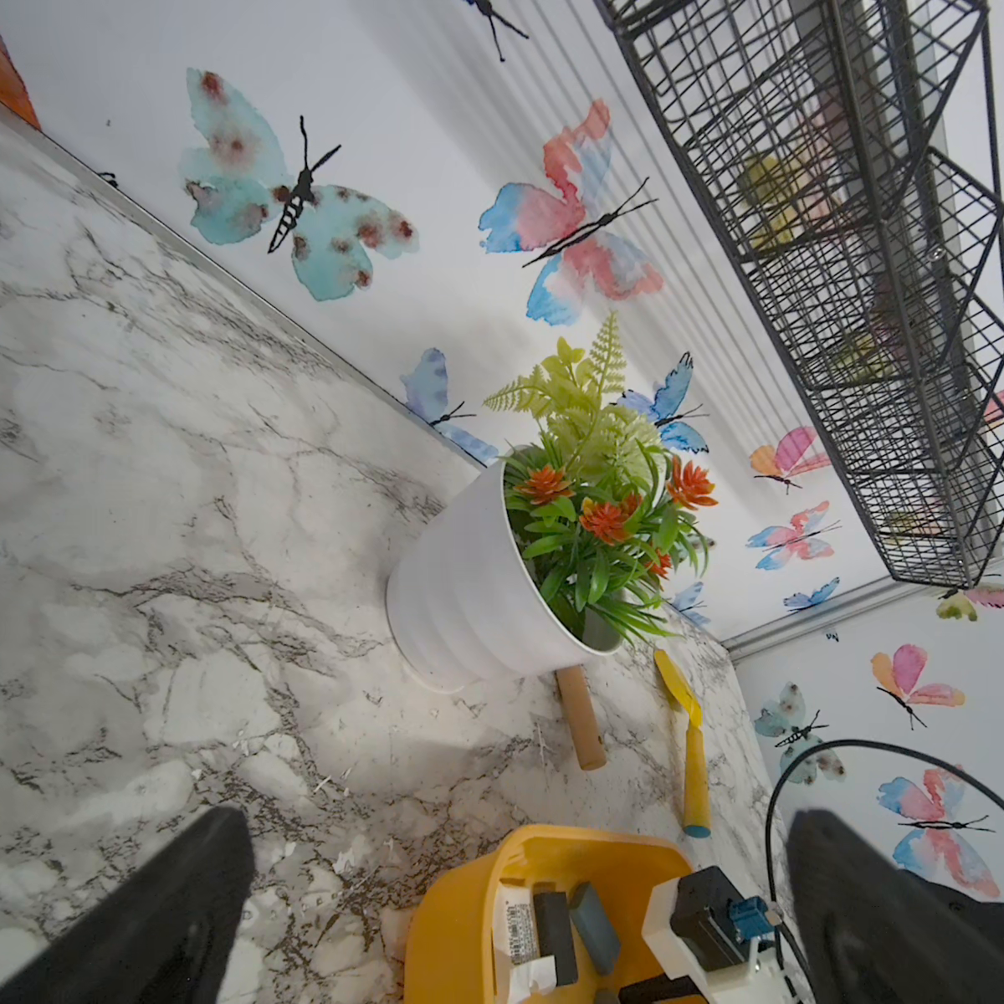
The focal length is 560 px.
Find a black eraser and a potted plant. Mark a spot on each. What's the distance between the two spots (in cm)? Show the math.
Black eraser: at (554, 932), depth ≈ 33.7 cm
Potted plant: at (526, 583), depth ≈ 28.4 cm
Difference across the image ≈ 20.3 cm
Depth difference = 33.7 − 28.4 = 5.3 cm
Distance = √(difference across the image² + depth difference²) = √(20.3² + 5.3²) = 21.0 cm
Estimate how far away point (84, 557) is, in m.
0.24
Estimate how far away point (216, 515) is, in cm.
29.6
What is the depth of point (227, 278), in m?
0.38
